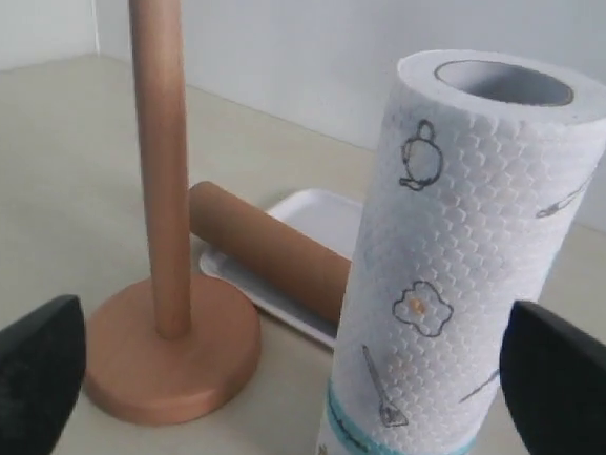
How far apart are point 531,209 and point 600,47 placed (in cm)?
43.8

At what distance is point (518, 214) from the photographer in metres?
0.177

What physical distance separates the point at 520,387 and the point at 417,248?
0.085m

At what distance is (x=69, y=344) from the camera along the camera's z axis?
0.112 metres

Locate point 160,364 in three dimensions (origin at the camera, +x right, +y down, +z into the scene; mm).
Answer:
(-95, 91, 353)

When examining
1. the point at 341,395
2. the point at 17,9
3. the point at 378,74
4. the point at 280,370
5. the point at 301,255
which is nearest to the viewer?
the point at 341,395

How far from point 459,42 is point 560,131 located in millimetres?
480

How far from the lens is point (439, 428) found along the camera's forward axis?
0.238 metres

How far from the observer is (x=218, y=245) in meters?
0.461

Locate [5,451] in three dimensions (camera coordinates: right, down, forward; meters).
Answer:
(-0.051, 0.038, 0.091)

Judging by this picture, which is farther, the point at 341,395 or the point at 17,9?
the point at 17,9

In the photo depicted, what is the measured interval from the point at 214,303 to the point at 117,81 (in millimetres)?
651

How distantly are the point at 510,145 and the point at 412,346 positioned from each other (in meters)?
0.094

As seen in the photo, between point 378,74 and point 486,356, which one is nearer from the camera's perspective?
point 486,356

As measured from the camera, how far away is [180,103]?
10.96 inches

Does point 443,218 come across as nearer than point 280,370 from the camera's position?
Yes

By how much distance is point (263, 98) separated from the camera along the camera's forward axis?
0.819 m

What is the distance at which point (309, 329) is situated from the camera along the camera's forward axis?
1.375ft

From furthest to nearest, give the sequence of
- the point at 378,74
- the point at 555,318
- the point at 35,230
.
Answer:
the point at 378,74 → the point at 35,230 → the point at 555,318

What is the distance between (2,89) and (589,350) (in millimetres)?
947

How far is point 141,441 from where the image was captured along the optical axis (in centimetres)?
33.0

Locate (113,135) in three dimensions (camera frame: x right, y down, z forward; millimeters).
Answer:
(-262, -129, 715)

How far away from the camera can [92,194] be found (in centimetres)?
57.5
